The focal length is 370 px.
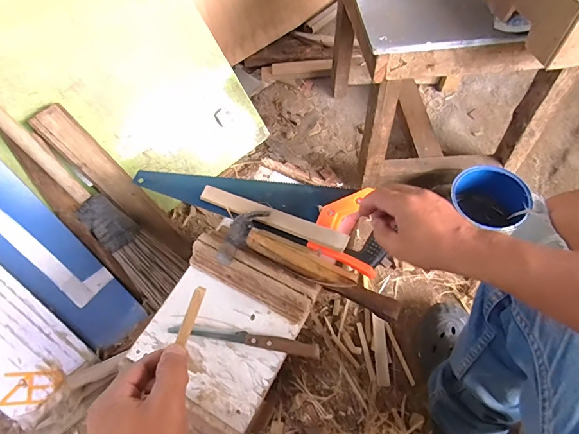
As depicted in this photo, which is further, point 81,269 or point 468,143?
point 468,143

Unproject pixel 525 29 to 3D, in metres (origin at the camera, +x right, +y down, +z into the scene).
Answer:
(0.345, -0.275, 0.544)

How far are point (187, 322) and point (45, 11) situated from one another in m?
0.651

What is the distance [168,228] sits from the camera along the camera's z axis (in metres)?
0.790

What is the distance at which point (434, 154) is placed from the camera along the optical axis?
0.866 m

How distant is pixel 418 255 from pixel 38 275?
27.42 inches

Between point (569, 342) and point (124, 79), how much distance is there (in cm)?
81.7

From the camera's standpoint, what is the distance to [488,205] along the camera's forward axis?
2.744 feet

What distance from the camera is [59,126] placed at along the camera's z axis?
0.666 meters

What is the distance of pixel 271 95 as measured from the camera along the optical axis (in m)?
1.069

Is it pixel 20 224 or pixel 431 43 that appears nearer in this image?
pixel 431 43

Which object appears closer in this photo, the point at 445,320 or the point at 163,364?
the point at 163,364

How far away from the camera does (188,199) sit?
0.579 m

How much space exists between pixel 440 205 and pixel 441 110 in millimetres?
736

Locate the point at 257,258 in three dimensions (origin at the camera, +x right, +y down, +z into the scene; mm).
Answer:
(-42, 55, 492)

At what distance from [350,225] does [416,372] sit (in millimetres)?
369

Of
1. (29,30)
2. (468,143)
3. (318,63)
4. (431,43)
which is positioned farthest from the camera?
(318,63)

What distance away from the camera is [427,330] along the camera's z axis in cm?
69.8

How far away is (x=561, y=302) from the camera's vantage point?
31.1 centimetres

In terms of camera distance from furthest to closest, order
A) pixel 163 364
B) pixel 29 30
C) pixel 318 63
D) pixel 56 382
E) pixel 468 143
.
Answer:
pixel 318 63, pixel 468 143, pixel 56 382, pixel 29 30, pixel 163 364

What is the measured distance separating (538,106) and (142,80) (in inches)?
30.83

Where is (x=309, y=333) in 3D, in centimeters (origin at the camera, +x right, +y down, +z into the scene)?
(4.0, 23.8, 76.0)

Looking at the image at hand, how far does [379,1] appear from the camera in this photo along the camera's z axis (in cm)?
62.7
